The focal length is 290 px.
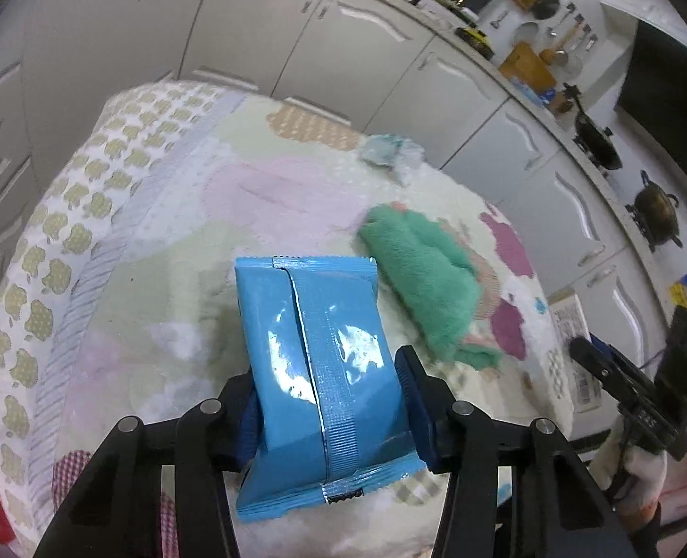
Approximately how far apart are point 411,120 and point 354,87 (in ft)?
1.029

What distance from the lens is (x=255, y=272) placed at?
0.108 metres

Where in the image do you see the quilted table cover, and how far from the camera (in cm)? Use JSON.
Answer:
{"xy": [152, 282], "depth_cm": 13.1}

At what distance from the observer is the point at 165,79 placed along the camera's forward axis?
0.809 meters

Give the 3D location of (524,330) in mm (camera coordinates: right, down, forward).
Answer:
(219, 61, 298)

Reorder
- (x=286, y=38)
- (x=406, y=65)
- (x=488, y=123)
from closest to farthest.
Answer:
(x=286, y=38) → (x=406, y=65) → (x=488, y=123)

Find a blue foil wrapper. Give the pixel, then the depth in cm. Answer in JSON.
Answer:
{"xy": [317, 353], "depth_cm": 9.7}

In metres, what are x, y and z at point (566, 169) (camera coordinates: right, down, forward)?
(0.779, -0.383, 0.736)

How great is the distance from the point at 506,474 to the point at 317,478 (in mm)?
205

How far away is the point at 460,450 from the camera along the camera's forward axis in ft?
0.208

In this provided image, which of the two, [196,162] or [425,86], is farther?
[425,86]

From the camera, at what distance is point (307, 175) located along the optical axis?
23.6 centimetres

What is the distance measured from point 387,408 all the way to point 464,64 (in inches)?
54.06

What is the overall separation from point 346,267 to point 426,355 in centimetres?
10.8

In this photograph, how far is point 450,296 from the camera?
183 millimetres

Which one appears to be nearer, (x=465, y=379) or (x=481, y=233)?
(x=465, y=379)

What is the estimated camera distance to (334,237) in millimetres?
213

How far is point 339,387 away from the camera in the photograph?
0.093 meters

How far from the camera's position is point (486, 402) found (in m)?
0.206
